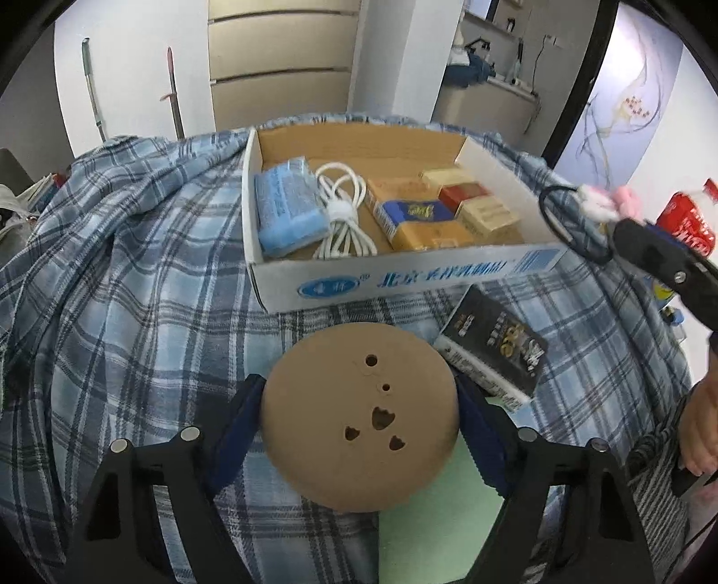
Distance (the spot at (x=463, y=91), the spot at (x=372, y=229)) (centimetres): 137.4
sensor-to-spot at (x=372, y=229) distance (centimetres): 20.1
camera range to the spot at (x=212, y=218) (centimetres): 19.2
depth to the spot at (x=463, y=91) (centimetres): 104.4
